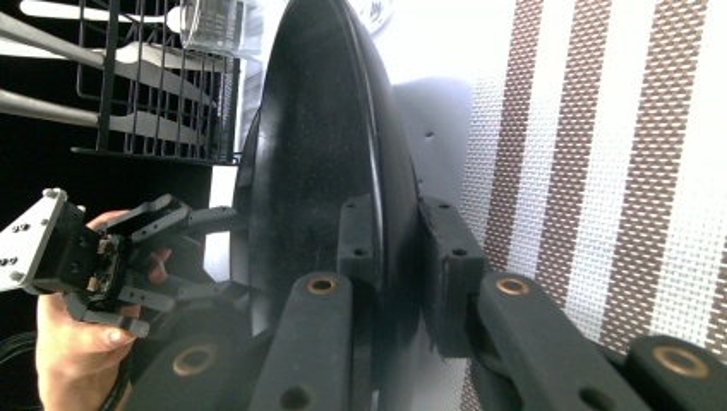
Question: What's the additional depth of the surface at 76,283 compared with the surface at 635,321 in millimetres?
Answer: 142 mm

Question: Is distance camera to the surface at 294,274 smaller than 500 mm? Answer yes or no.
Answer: Yes

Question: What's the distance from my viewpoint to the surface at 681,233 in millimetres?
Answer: 97 mm

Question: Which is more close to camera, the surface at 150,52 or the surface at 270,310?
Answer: The surface at 270,310

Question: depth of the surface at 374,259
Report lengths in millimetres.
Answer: 77 mm

